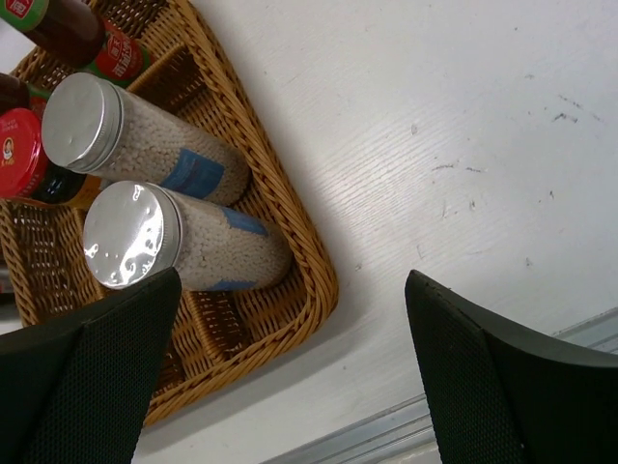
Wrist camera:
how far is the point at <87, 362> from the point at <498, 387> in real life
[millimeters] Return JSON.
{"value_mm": 91}
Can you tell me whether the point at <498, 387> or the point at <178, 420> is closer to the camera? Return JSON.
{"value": "point at <498, 387>"}
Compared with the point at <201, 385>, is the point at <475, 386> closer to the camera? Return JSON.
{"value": true}
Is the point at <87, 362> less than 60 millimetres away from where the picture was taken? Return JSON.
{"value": false}
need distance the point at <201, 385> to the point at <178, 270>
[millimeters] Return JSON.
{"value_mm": 124}
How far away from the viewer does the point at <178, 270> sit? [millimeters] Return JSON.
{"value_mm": 199}
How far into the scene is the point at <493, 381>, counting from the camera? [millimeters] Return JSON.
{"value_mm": 82}
